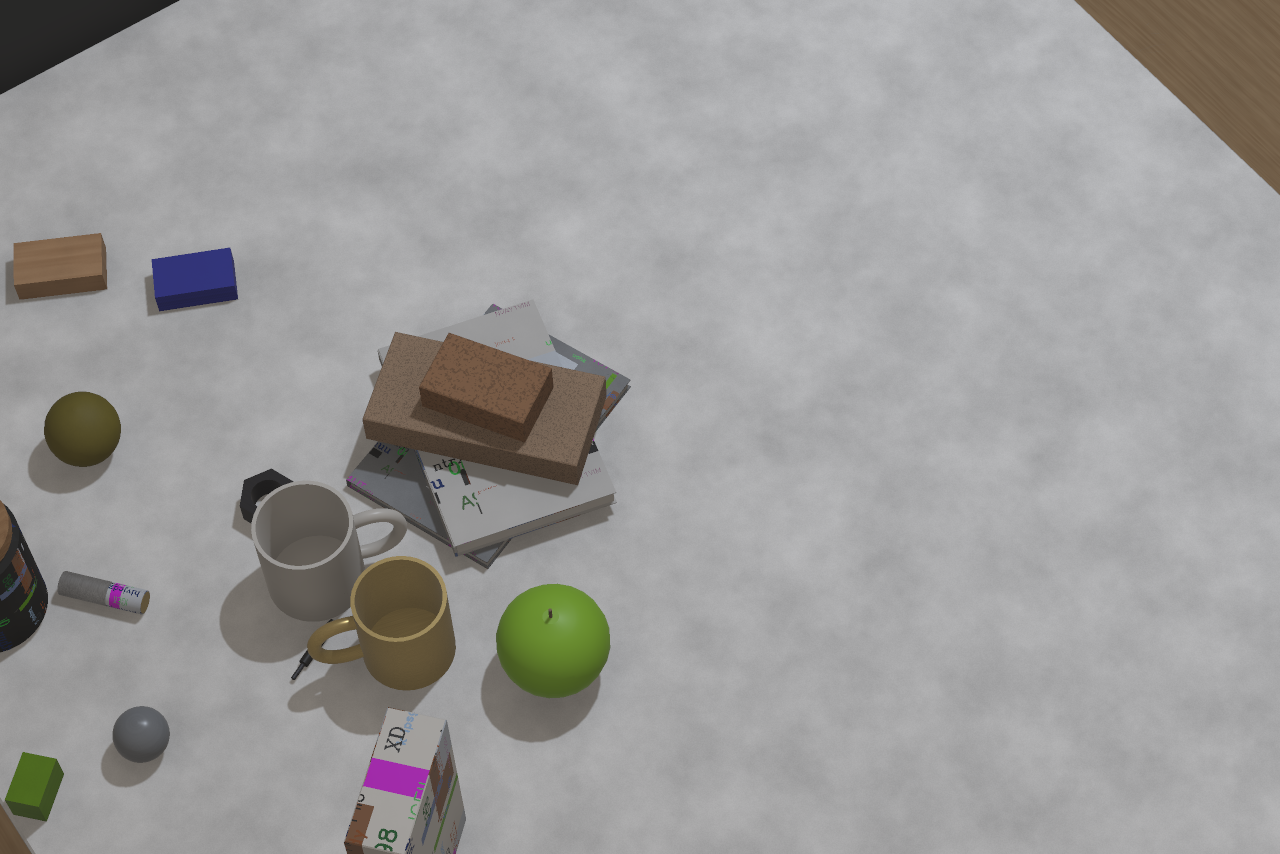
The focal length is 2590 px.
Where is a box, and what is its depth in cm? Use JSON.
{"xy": [486, 387], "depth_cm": 189.3}
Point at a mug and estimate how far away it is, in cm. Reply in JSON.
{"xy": [315, 547], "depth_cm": 191.8}
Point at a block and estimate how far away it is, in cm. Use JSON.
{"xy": [60, 266], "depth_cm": 203.5}
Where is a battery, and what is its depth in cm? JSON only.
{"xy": [103, 592], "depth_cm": 188.6}
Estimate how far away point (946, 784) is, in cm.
181.4
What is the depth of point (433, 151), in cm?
211.3
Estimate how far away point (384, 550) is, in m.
1.895
